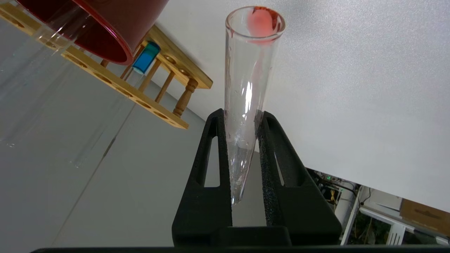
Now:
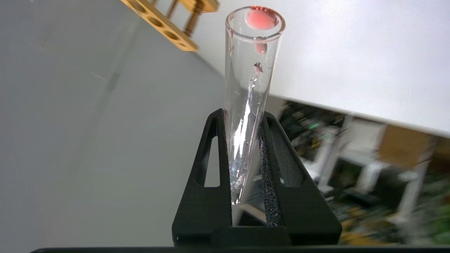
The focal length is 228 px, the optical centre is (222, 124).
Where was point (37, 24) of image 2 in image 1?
[38, 95]
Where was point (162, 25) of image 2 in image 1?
[151, 107]
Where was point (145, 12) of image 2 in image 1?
[133, 97]
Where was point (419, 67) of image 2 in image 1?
[429, 161]
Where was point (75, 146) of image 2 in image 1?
[59, 214]
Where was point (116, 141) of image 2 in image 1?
[105, 207]
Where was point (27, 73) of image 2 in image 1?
[20, 142]
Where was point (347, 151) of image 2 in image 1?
[365, 208]
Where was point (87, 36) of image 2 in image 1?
[86, 104]
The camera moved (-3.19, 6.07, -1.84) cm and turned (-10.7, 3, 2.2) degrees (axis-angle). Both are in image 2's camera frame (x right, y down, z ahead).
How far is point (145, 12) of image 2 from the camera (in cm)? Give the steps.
Same point in image 1: (133, 97)
Lens distortion: small
With the camera's turn undone = (133, 97) rotated by (10.7, -3, -2.2) degrees = (113, 55)
Shift in y = 55 - 12 = 43 px
Pixels from centre = 55 - 124 = -69 px
Depth = (focal length × move down - pixels from centre × move ahead) / shift = (228 × 6.07 - (-69) × (-1.84)) / 43 = (1383.96 - 126.96) / 43 = 1257 / 43 = 29.2 cm
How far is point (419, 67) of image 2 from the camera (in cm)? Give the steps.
Same point in image 1: (429, 161)
Lens distortion: small
With the camera's turn undone = (429, 161) rotated by (10.7, -3, -2.2) degrees = (407, 110)
Shift in y = 110 - 67 = 43 px
Pixels from centre = 110 - 124 = -14 px
Depth = (focal length × move down - pixels from centre × move ahead) / shift = (228 × 6.07 - (-14) × (-1.84)) / 43 = (1383.96 - 25.76) / 43 = 1358.2 / 43 = 31.6 cm
